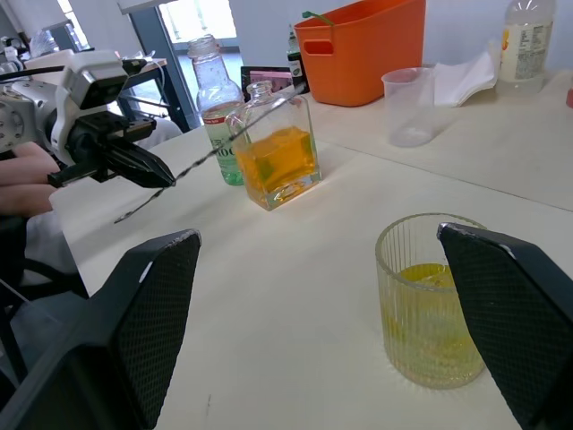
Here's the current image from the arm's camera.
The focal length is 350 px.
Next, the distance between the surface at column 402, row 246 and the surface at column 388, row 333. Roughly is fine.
58 millimeters
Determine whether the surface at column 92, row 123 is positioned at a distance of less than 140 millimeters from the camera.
No
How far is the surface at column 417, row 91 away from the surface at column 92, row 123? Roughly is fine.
381 millimeters
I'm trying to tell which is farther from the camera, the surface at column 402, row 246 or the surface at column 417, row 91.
The surface at column 417, row 91
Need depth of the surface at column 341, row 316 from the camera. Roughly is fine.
291 millimeters
